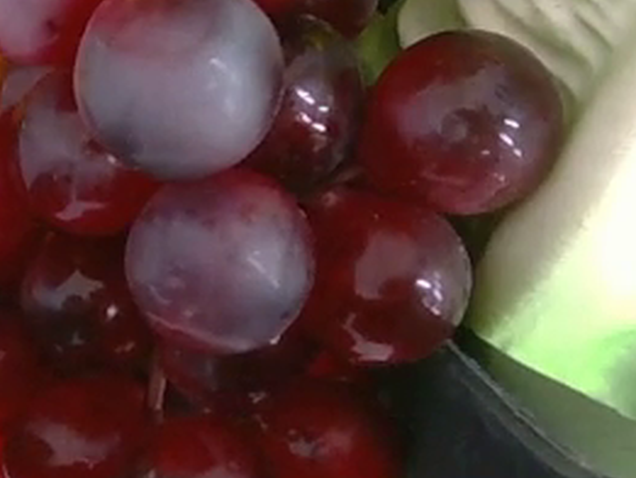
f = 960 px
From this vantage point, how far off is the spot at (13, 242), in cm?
The camera is 11.3 centimetres from the spot at (13, 242).

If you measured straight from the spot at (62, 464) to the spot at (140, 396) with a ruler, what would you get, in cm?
Straight line: 1.2 centimetres.

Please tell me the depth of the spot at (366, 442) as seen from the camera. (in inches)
Roughly 4.6 inches from the viewpoint.

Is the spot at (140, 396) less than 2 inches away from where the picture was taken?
no

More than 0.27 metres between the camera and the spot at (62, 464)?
no

